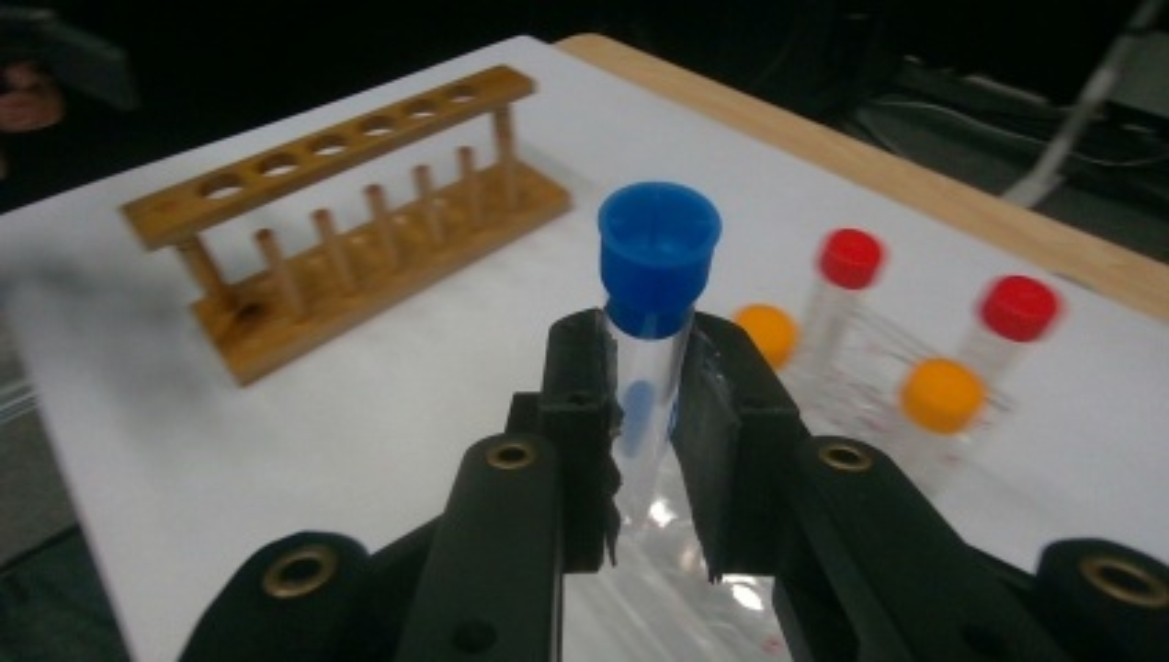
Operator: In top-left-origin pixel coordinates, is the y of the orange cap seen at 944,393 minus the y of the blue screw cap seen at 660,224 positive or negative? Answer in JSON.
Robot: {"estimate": "positive"}
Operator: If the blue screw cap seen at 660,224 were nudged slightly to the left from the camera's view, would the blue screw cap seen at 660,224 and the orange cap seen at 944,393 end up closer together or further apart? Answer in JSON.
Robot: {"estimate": "further apart"}
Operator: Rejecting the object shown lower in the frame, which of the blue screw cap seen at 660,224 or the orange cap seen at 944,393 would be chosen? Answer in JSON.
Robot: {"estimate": "the blue screw cap"}
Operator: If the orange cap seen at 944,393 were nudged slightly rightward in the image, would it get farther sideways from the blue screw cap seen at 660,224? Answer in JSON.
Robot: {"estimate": "yes"}
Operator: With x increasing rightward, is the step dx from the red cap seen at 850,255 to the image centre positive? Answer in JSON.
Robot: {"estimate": "no"}
